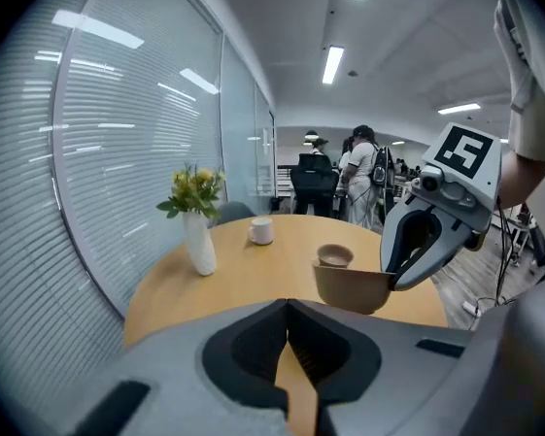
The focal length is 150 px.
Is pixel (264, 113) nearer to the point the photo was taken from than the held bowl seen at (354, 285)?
No
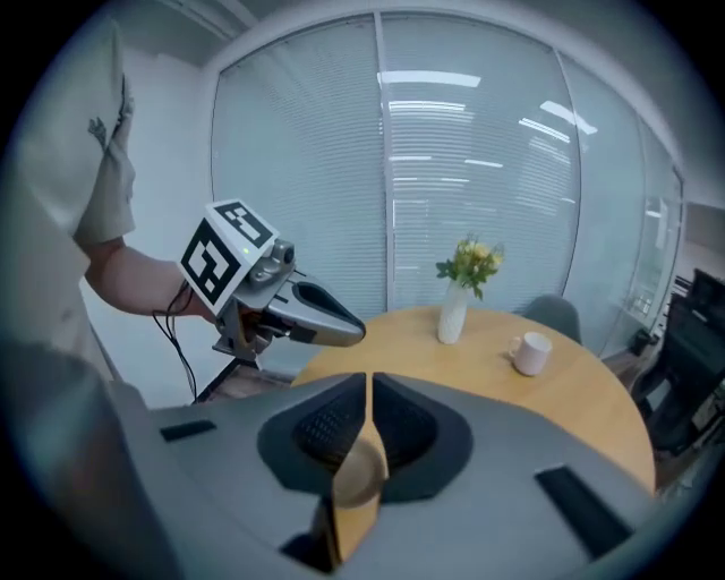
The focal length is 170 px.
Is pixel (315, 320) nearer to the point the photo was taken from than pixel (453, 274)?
Yes
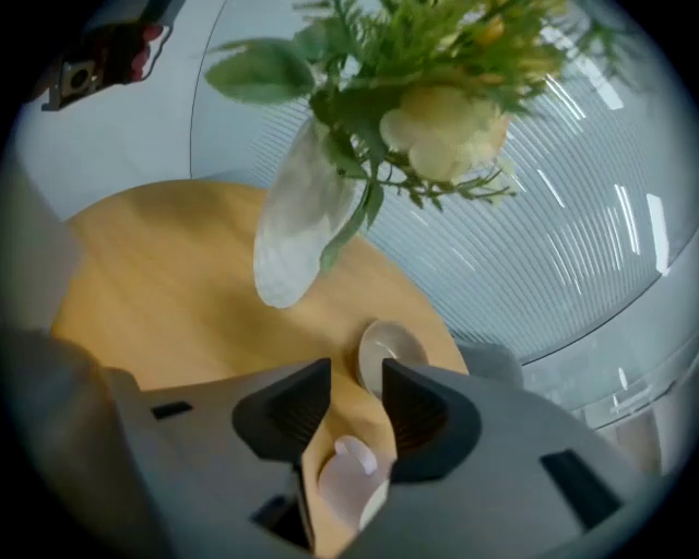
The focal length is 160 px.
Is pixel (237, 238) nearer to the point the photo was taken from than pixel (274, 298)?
No
